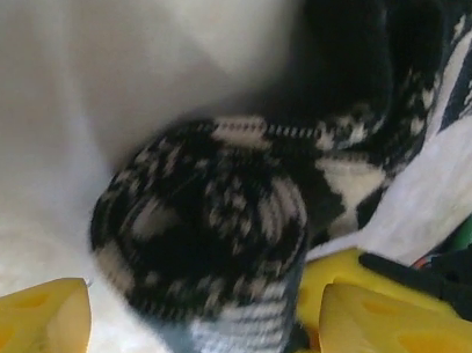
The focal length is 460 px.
Are my finger tips less than 30mm off from the sock at 401,65? True or false?

false

